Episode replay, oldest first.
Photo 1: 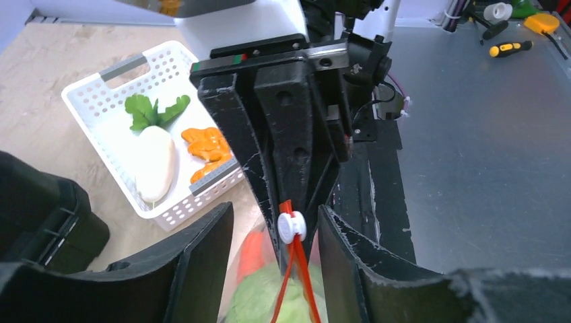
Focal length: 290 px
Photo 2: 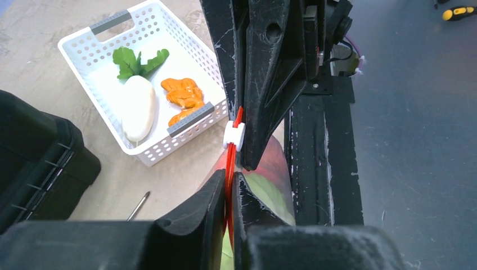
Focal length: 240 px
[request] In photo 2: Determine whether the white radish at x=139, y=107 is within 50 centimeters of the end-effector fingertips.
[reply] Yep.
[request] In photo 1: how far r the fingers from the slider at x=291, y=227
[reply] The slider at x=291, y=227 is located 1.5 centimeters from the end effector's fingertips.
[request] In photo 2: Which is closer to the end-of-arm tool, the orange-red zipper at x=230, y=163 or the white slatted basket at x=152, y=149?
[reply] The jaws are nearer to one of the orange-red zipper at x=230, y=163 and the white slatted basket at x=152, y=149, namely the orange-red zipper.
